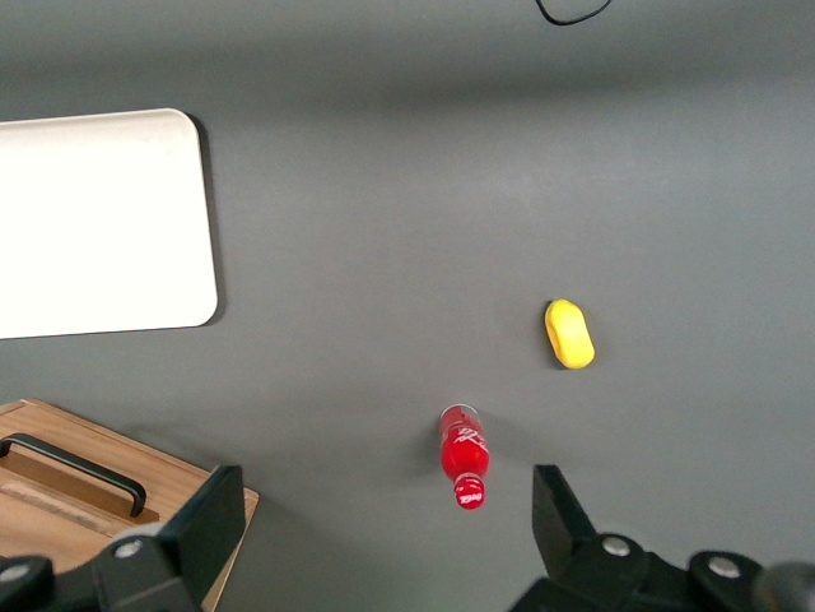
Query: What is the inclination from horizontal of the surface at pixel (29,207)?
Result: 0 degrees
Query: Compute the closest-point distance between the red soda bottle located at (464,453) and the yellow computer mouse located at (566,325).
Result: 0.118 metres
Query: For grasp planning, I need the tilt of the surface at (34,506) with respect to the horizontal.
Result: 81 degrees
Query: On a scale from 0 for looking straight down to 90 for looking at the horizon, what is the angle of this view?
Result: 7 degrees
